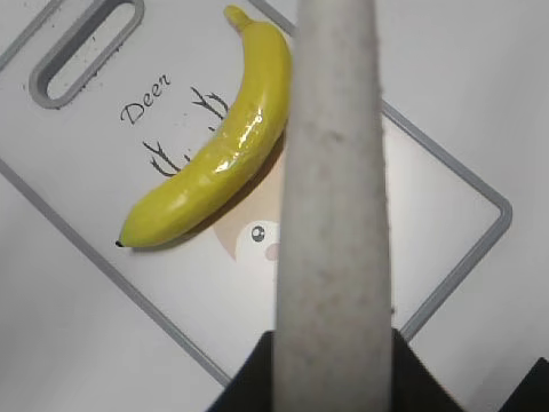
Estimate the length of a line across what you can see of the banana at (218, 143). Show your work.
Real size ≈ 16.2 cm
Edge pixels: (174, 238), (274, 26)
Size in the image = √((274 - 174)² + (238 - 26)²) = 234 px
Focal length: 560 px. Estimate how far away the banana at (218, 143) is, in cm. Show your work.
Depth = focal length · real size / size in the image = 560 · 16.2 / 234 = 38.8 cm
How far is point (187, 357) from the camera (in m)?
0.401
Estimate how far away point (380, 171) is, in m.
0.086
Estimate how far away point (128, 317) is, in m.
0.409
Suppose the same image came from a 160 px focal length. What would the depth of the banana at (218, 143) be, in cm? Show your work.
Depth = focal length · real size / size in the image = 160 · 16.2 / 234 = 11.1 cm
